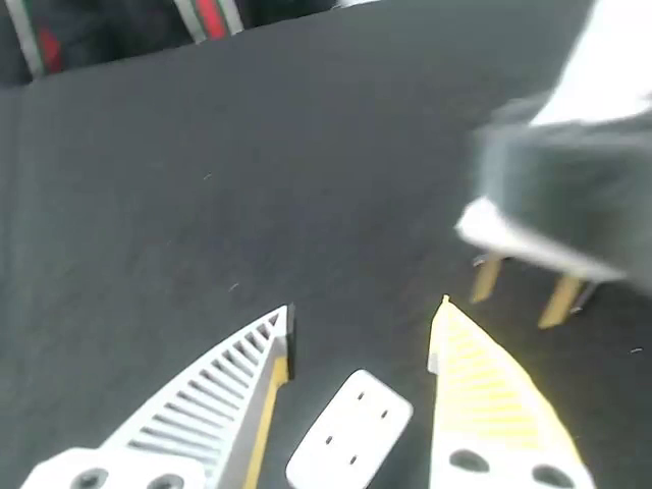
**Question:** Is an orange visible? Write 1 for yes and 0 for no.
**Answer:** 0

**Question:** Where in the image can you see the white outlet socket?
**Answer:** (348,437)

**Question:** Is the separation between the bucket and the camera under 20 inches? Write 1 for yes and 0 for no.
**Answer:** bucket not found

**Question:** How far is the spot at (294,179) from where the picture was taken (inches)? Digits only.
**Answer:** 14.5

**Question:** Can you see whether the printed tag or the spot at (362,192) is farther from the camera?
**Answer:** not in the image

